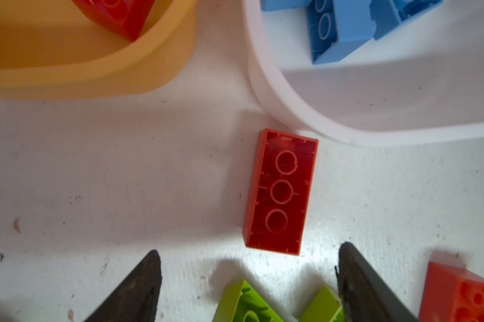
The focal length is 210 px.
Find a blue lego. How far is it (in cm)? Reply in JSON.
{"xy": [341, 25], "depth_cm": 10.8}
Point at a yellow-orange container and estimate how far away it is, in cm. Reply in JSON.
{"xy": [21, 46], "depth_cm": 12.6}
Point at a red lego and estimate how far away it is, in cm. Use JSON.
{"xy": [286, 152], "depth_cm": 12.1}
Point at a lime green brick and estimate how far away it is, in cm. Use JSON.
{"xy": [243, 315], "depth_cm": 11.6}
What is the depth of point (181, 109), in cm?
13.5
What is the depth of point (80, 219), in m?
0.131
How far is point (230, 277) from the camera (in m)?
0.138
